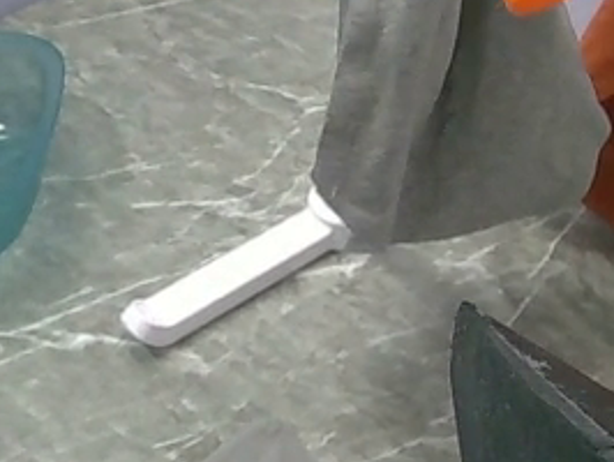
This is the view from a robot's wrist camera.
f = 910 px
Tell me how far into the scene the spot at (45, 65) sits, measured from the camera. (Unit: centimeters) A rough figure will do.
About 70 cm

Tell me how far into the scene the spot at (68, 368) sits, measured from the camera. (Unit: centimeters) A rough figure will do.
About 59 cm

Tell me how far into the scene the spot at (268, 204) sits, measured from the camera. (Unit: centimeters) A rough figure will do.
About 70 cm

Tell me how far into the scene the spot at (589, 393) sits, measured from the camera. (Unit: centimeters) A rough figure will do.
About 11 cm

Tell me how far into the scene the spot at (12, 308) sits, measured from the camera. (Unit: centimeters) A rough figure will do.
About 63 cm

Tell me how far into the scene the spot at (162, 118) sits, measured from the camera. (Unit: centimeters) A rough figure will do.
About 77 cm

